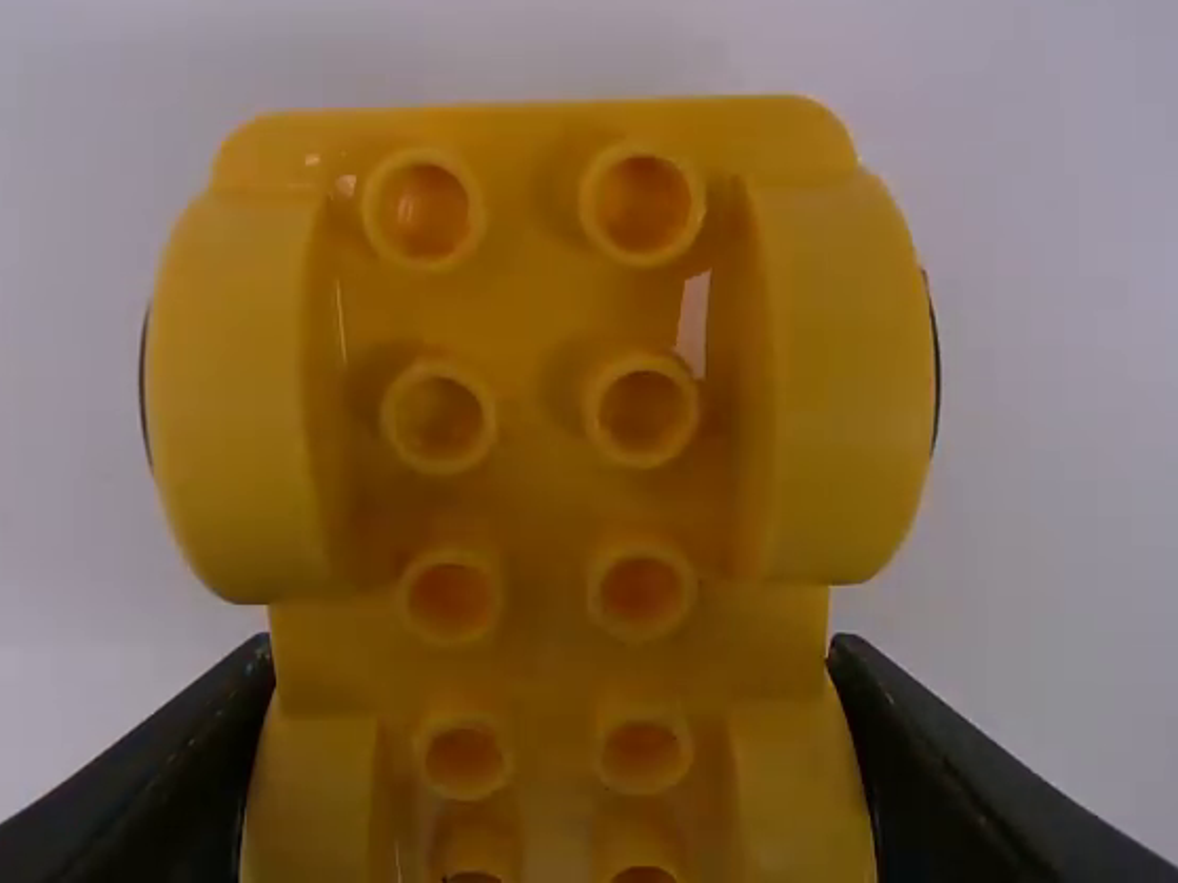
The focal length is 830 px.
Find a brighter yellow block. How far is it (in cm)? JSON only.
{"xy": [546, 551], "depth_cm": 7.3}
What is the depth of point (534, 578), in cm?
7.3
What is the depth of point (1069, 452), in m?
0.12
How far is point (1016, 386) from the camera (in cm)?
12.2
